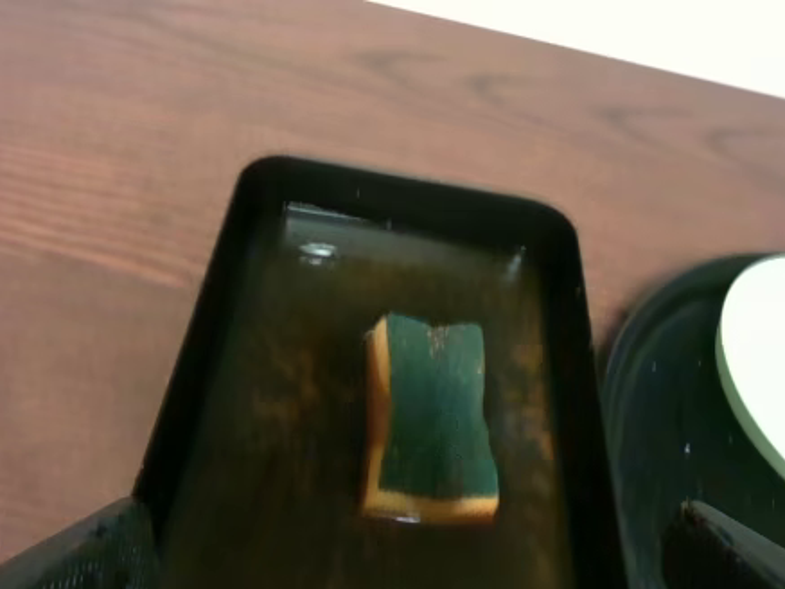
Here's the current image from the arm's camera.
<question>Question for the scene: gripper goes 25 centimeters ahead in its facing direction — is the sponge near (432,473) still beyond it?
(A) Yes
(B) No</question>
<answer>B</answer>
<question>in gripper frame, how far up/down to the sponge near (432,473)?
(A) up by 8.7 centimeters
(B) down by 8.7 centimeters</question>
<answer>B</answer>
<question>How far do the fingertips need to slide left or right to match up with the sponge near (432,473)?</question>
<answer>Right by 0.9 centimeters</answer>
